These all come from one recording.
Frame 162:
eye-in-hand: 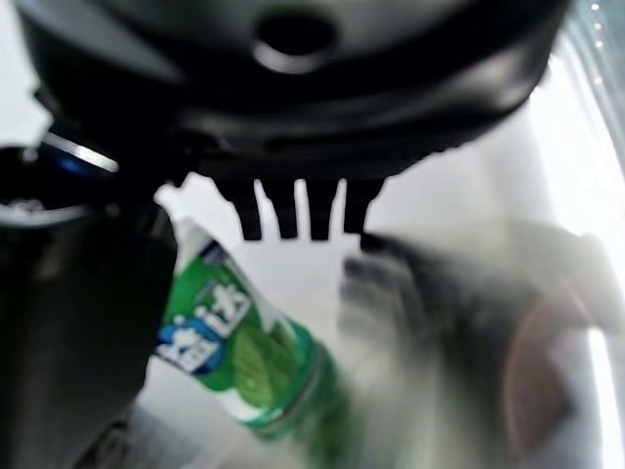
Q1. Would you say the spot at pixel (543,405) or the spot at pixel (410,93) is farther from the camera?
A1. the spot at pixel (543,405)

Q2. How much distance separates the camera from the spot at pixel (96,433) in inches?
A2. ~2.6 in

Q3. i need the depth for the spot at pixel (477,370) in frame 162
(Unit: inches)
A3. ~4.7 in

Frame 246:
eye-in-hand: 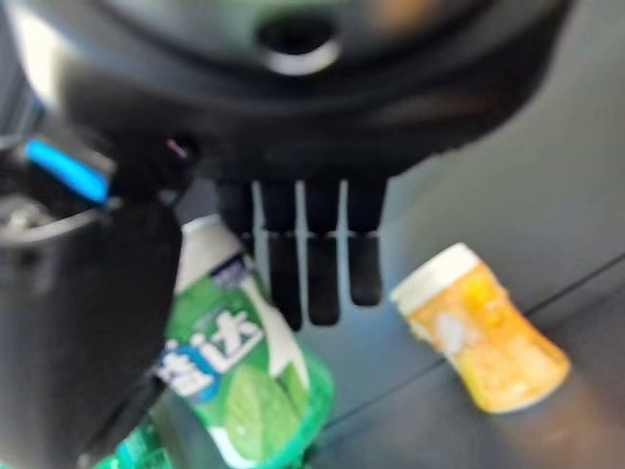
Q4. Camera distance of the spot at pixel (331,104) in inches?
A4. ~2.0 in

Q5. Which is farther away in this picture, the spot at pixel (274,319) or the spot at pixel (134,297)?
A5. the spot at pixel (274,319)

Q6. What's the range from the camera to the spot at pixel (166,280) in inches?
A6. ~2.6 in

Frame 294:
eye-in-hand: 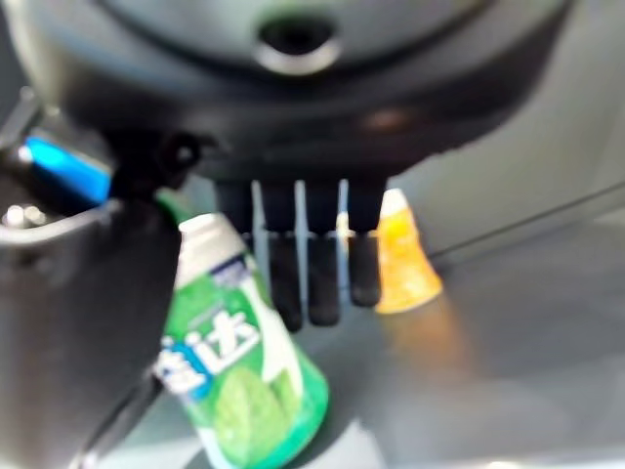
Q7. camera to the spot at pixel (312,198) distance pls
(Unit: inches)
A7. ~4.3 in

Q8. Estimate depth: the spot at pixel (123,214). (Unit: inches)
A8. ~2.3 in

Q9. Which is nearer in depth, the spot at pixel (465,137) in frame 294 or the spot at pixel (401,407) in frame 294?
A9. the spot at pixel (465,137) in frame 294

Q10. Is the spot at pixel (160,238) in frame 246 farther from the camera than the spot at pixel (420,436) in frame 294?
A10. no

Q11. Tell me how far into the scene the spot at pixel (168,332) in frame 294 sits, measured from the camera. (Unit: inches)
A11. ~3.0 in

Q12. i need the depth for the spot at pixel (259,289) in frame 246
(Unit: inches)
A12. ~3.5 in

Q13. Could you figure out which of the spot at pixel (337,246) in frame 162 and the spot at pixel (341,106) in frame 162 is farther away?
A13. the spot at pixel (337,246) in frame 162

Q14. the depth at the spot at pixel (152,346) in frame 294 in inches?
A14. ~2.6 in

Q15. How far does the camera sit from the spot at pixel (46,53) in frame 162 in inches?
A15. ~1.8 in

